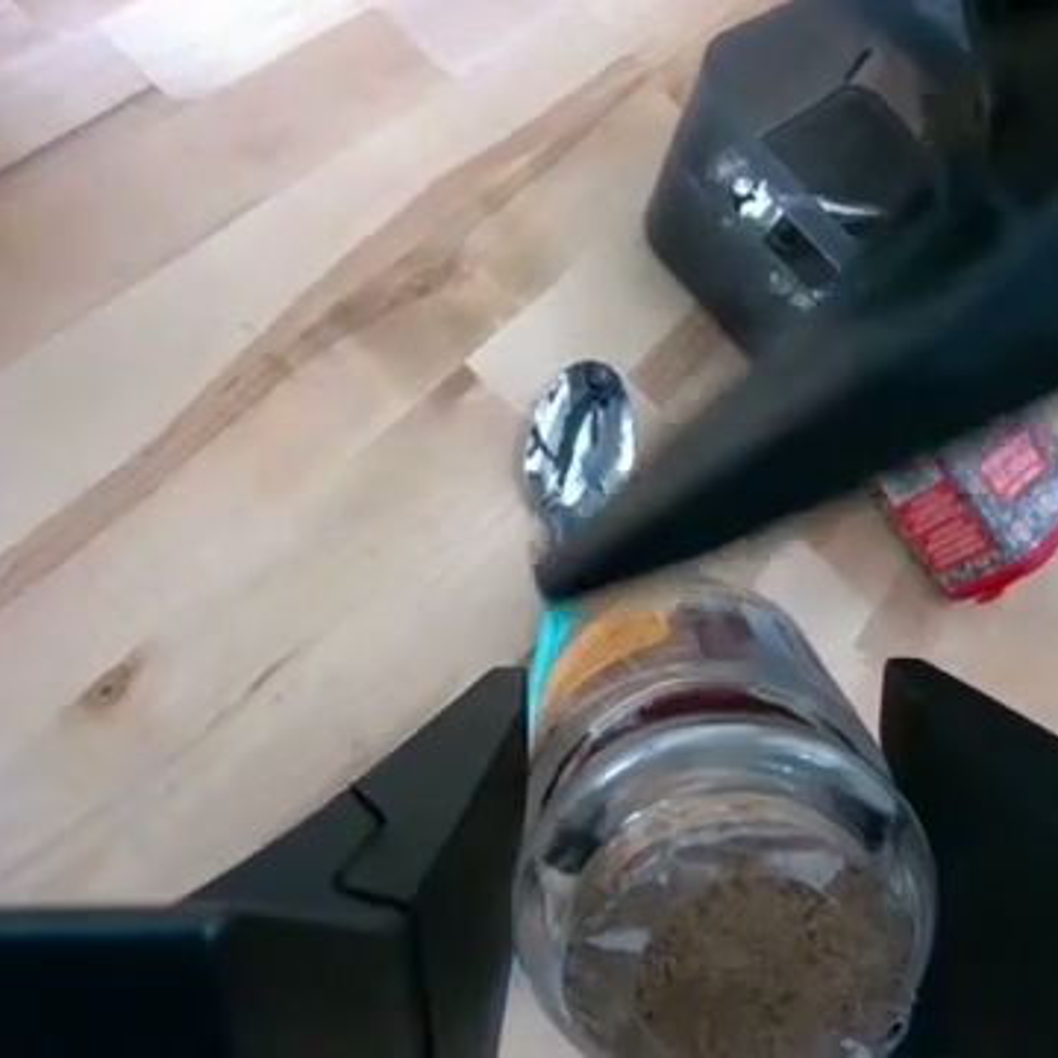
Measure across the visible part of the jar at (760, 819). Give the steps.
Actual size: about 3.4 cm
Edge pixels: (527, 819), (915, 819)
Size in pixels = 915 - 527 = 388 px
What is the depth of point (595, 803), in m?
0.082
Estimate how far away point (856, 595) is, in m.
0.365
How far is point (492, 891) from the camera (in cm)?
8.4
